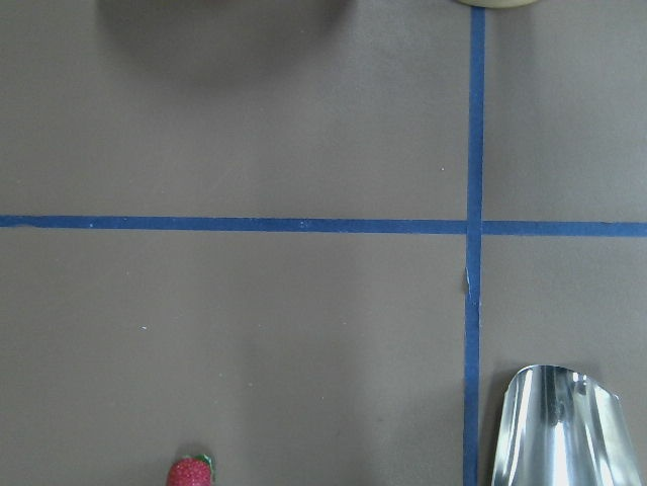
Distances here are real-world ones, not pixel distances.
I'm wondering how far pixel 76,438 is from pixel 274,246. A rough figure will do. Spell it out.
twenty-one centimetres
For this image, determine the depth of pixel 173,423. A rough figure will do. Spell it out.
thirty-five centimetres
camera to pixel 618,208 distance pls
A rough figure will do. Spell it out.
thirty-three centimetres
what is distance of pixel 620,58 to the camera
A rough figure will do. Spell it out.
thirty-three centimetres
